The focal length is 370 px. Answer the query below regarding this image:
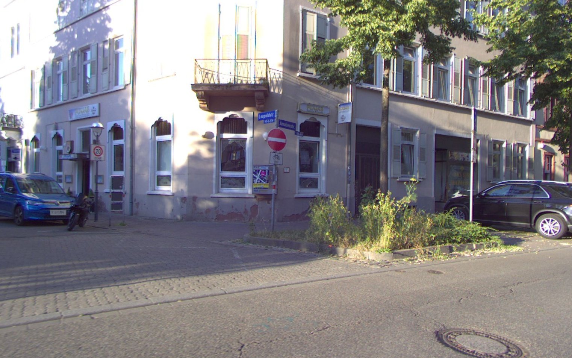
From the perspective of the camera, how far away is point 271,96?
1405 cm

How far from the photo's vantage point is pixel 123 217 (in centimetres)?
1403

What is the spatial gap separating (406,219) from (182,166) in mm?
8382

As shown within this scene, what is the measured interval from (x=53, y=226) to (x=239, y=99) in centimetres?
761

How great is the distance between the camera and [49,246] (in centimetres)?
785

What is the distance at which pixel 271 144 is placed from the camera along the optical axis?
381 inches

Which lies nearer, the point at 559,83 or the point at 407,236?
the point at 407,236

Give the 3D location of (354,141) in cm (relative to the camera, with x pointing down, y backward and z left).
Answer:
(-159, -1664, -301)

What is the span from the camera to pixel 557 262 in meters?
7.65

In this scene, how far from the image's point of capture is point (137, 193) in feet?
51.0

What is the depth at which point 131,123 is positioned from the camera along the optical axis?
1577 centimetres

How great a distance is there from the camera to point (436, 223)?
1011 centimetres

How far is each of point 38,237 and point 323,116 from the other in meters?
10.8

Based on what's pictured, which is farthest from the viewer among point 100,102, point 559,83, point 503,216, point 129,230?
point 100,102

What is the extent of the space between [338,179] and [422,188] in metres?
5.49

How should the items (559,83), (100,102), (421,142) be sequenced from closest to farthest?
1. (559,83)
2. (100,102)
3. (421,142)

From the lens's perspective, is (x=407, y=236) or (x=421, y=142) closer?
(x=407, y=236)

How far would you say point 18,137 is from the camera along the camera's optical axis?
21689 millimetres

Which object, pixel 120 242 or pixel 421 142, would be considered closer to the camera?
pixel 120 242

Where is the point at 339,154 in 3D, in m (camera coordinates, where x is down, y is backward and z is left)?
(-1.00, -15.85, -2.23)

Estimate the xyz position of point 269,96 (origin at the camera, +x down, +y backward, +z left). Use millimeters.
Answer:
(-3003, -14053, 646)

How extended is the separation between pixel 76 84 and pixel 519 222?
20.4m

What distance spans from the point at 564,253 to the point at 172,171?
12276 millimetres
